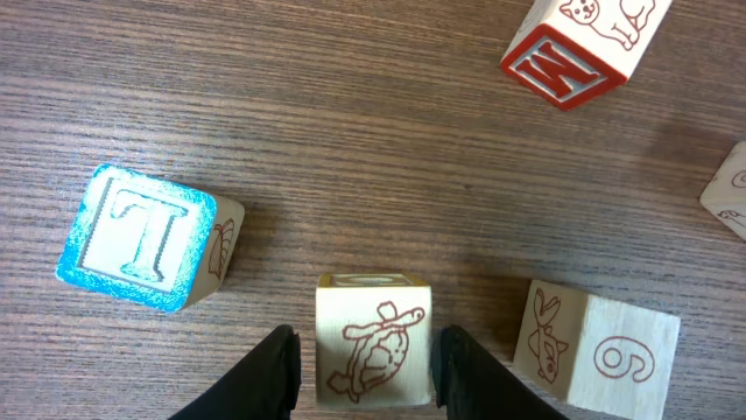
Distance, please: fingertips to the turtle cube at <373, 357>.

Measured at the fingertips, my distance to the turtle cube at <373, 357> is 0.4 centimetres.

